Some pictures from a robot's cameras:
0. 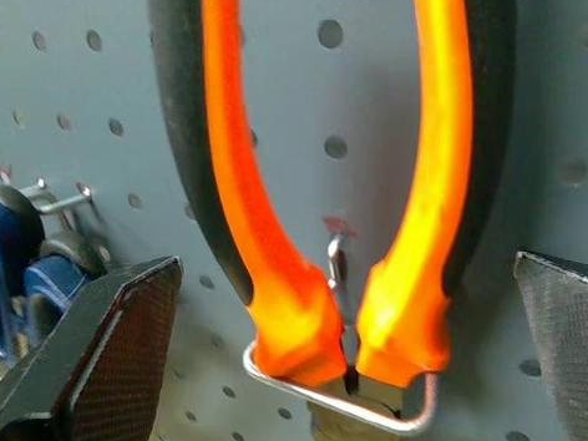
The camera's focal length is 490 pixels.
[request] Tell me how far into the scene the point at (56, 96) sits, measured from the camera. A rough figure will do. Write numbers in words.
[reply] fifteen centimetres
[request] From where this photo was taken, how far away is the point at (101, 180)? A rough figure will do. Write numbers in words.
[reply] sixteen centimetres
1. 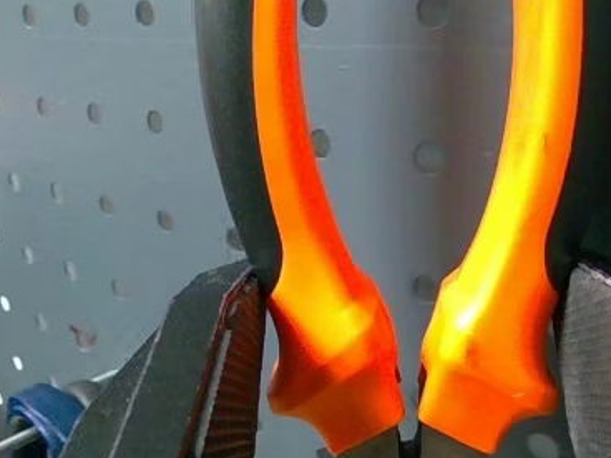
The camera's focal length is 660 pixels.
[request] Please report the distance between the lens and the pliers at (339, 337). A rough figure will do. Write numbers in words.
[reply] nine centimetres
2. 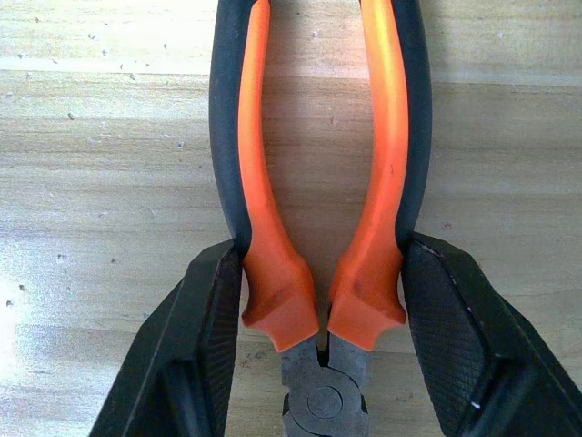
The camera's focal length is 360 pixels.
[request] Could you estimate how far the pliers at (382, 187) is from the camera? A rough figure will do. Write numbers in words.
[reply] eight centimetres
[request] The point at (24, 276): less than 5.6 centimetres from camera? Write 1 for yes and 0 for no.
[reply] 0
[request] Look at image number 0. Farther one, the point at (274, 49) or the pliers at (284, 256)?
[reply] the point at (274, 49)
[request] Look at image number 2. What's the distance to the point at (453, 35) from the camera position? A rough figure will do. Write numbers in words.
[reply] ten centimetres
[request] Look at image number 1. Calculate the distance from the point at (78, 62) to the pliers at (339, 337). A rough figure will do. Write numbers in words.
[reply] eleven centimetres
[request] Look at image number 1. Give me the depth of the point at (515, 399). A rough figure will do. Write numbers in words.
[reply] eight centimetres
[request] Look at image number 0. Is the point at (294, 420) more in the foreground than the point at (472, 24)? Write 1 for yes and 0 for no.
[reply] 0
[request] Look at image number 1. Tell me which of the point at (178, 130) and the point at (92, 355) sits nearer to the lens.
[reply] the point at (178, 130)
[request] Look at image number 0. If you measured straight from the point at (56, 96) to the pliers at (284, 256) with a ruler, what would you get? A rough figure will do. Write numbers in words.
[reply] eleven centimetres
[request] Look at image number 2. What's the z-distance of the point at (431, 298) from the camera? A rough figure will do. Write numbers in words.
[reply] eight centimetres
